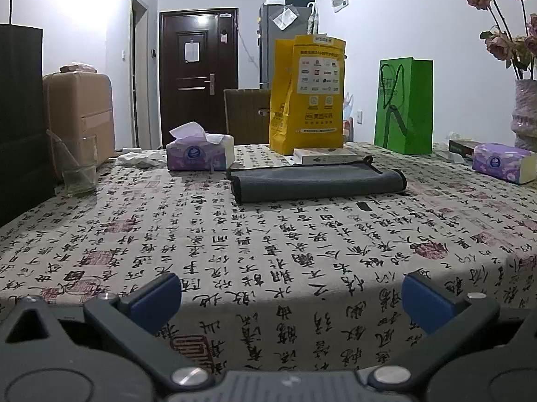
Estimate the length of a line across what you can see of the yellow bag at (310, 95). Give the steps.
Physical span ≈ 19.1 cm
Edge pixels: (271, 94), (343, 96)
Span in the image = √((343 − 271)² + (96 − 94)²) = 72 px
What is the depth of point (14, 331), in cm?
6.1
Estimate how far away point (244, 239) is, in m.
0.40
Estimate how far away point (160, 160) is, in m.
0.80
